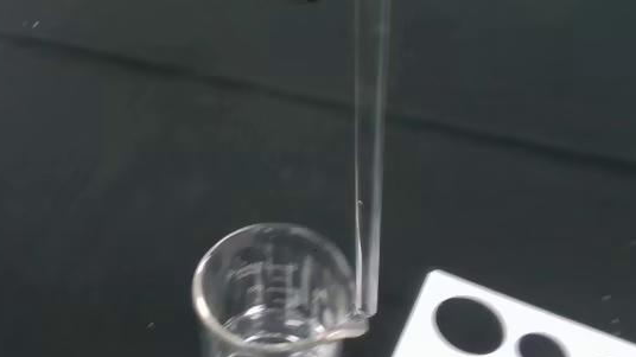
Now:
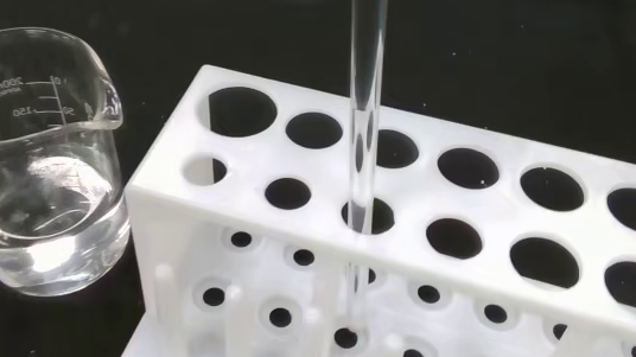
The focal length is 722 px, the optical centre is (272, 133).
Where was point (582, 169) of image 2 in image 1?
out of view
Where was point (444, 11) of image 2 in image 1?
[622, 196]
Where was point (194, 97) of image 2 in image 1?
[426, 305]
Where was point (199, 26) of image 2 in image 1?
[384, 190]
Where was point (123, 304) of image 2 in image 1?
out of view
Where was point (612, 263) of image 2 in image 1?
out of view
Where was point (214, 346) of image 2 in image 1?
out of view
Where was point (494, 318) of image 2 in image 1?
out of view
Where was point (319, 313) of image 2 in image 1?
out of view
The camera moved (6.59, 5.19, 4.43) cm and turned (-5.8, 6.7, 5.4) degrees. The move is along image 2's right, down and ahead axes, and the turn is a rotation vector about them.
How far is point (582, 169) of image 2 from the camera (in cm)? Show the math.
Same point in image 1: out of view, so can't triangulate
Estimated depth ≈ 26.2 cm
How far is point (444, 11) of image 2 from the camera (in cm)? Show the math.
Same point in image 1: (622, 196)
Lens distortion: small
Without the rotation = (622, 196) rotated by (5.8, -6.7, -5.4) degrees = (523, 94)
Parallax in y = 94 − 11 = 83 px
Pixels from centre = 94 − 133 = -39 px
Depth = (focal length × move down − pixels from centre × move ahead) / parallax = (722 × 5.19 − (-39) × 4.43) / 83 = (3747.18 − (-172.77)) / 83 = 3919.95 / 83 = 47.2 cm
